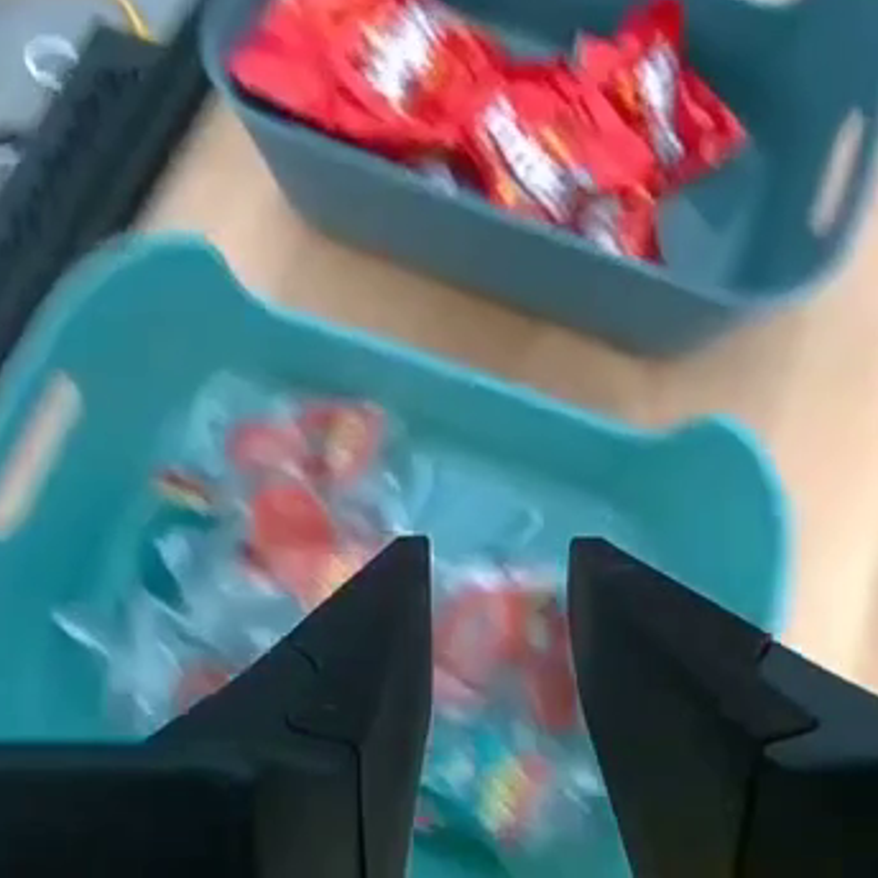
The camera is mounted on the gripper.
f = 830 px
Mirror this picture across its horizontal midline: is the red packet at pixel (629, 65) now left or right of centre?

Right.

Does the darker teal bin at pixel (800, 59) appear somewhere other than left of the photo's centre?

Yes.

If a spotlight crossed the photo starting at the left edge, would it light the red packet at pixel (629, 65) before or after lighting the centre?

After.

